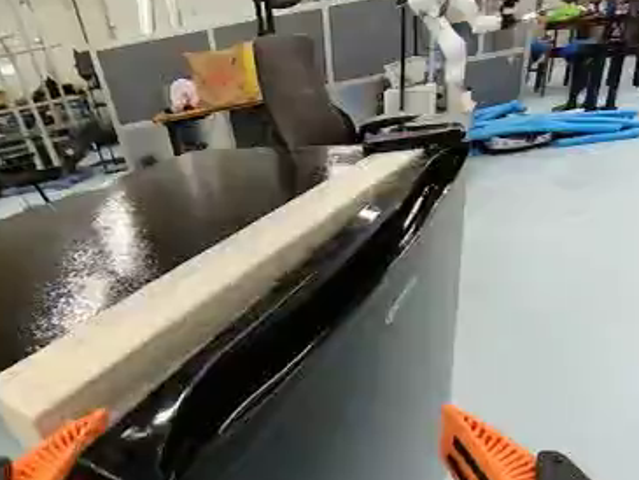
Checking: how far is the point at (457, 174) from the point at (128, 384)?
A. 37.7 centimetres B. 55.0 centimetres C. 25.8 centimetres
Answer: A
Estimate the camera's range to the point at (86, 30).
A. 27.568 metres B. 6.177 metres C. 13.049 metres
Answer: B
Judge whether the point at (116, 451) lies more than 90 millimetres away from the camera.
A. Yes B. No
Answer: A
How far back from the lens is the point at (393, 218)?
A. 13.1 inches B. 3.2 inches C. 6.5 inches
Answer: A
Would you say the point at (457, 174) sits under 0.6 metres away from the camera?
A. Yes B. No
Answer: A
